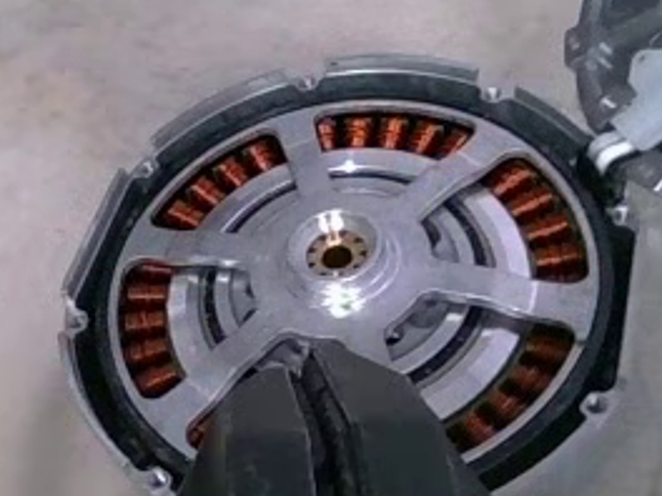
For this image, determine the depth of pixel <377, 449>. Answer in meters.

0.072m

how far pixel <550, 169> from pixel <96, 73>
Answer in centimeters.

11.0cm

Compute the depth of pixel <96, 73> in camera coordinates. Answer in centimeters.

21.6cm

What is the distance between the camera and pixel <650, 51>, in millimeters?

153mm

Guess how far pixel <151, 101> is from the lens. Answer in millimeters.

207mm

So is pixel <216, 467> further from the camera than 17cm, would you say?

no

